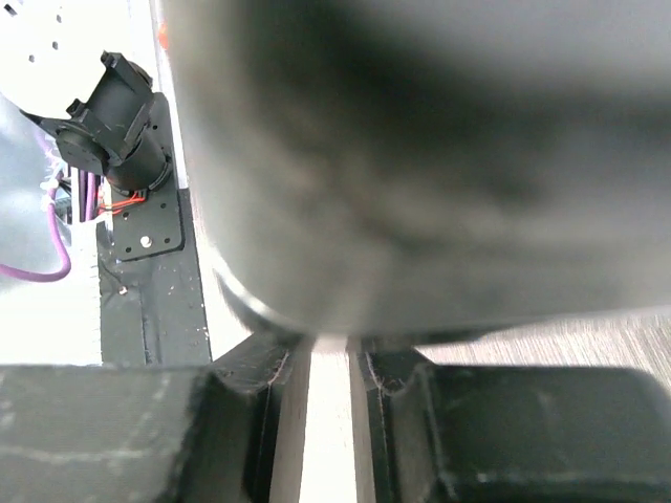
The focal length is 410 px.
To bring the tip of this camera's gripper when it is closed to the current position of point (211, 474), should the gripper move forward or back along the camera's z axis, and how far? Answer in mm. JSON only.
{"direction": "back", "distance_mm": 111}

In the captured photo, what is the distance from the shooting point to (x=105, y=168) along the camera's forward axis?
356 mm

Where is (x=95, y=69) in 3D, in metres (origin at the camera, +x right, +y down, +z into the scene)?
(-0.178, -0.134, 0.301)

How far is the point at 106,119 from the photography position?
320 mm

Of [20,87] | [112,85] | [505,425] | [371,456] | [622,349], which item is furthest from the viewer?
[622,349]

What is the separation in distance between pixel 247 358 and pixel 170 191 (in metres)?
0.395

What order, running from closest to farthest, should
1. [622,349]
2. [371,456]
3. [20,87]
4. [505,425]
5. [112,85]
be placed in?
[505,425]
[371,456]
[20,87]
[112,85]
[622,349]

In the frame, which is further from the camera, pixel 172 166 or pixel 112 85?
pixel 172 166

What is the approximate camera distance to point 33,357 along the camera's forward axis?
0.387 m

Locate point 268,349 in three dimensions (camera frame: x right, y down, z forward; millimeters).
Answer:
(-15, 22, 91)

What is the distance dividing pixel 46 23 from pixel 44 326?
0.904 ft

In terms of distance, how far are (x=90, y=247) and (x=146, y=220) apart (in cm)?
6.3

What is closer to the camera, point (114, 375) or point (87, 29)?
point (114, 375)

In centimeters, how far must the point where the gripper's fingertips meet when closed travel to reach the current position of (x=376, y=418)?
10.0

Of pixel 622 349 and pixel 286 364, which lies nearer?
pixel 286 364

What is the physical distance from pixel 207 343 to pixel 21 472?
1.237 feet

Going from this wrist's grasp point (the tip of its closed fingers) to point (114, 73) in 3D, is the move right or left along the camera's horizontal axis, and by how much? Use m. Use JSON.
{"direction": "left", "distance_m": 0.169}

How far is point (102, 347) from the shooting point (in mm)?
387

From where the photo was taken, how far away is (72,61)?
28.5 centimetres

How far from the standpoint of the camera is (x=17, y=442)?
0.099 ft

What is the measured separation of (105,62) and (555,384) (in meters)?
0.367

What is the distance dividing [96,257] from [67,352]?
96mm

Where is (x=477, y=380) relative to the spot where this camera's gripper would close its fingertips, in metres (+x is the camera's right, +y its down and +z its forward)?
(0.014, -0.007, -0.116)

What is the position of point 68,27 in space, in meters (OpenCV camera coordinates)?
(-0.183, -0.152, 0.277)

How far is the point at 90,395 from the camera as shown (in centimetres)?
3.2

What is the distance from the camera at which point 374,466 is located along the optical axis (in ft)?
0.209

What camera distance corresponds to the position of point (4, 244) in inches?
16.85
